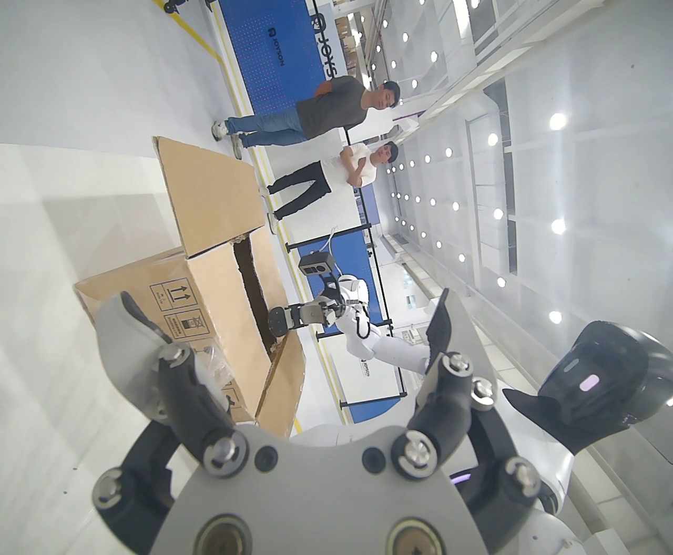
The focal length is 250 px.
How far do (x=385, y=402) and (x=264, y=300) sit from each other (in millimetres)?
3920

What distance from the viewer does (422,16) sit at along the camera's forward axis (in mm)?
3933

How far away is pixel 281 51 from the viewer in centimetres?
253.5

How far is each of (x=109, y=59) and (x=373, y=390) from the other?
446.5 centimetres

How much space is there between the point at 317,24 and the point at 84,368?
11.732 feet

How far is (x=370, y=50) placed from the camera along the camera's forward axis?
16.099ft

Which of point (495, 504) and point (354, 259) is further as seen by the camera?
point (354, 259)

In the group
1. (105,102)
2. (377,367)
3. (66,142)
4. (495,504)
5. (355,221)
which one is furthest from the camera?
(377,367)

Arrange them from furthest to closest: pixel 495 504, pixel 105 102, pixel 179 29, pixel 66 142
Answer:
pixel 179 29
pixel 105 102
pixel 66 142
pixel 495 504

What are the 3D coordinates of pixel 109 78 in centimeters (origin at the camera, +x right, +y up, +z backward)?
(-102.7, 98.4, -110.5)

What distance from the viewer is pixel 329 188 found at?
2814 mm

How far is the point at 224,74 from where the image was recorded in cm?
253.2

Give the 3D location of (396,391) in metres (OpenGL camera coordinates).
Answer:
(1.176, -1.730, -3.950)

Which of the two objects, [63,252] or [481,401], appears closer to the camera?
[481,401]

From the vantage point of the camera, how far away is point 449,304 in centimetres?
10.8

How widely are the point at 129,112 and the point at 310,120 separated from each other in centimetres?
136.5

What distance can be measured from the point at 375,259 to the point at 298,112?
188.6cm

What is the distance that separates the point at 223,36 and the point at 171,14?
998mm

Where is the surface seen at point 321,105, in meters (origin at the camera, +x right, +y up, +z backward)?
(-0.003, 1.465, -2.054)

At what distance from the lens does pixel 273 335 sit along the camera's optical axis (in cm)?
50.3

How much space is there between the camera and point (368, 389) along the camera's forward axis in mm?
4005

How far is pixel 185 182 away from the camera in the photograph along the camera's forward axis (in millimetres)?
265

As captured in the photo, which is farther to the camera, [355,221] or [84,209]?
[355,221]
